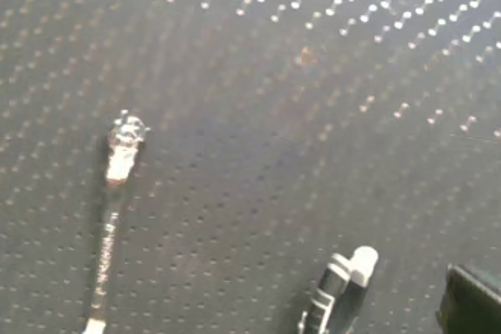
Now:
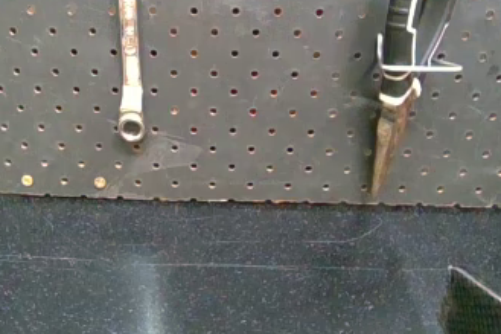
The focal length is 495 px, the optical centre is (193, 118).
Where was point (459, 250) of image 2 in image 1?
out of view
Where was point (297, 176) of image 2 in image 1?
out of view
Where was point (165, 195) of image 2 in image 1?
out of view
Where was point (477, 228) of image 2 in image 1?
out of view
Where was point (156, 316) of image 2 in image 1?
out of view
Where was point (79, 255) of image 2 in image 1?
out of view
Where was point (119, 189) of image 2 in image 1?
out of view
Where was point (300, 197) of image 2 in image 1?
out of view
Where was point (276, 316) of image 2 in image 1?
out of view
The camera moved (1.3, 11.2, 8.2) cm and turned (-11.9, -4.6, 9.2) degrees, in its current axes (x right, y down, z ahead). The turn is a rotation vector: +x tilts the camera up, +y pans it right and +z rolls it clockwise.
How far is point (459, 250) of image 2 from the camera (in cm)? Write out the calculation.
Match in image 1: out of view, so can't triangulate
Depth ≈ 31.0 cm
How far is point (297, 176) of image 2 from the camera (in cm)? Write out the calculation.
Match in image 1: out of view, so can't triangulate
Depth ≈ 34.5 cm
